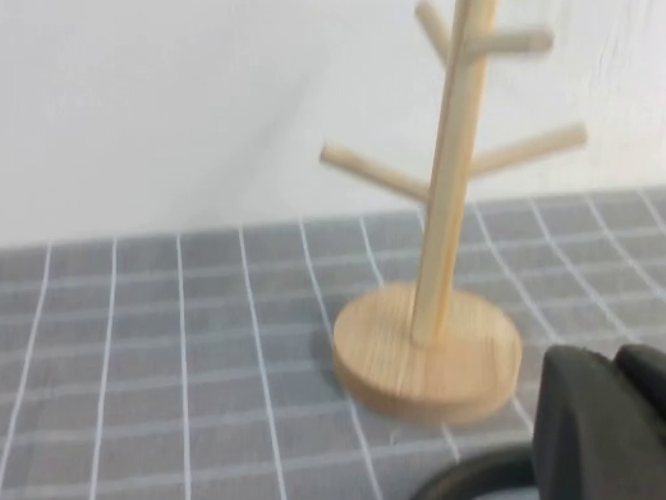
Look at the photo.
Pick the farther one: the headband at (464, 485) or pixel (263, 374).
pixel (263, 374)
Please verify whether the lens is less than 190 millimeters from pixel (248, 432). (Y/N)
N
Which of pixel (554, 18) and pixel (451, 363) is the camera farther from?
pixel (554, 18)
How far away from the viewer does pixel (194, 463) sit (mm)?
420 millimeters
How much distance separates the camera from pixel (593, 338) (mm)?
522 millimeters
How much distance separates the camera from pixel (115, 311) (mm)?
534 millimeters
Determine the distance from the headband at (464, 485) to pixel (554, 18). (Unit: mm)
363 millimeters
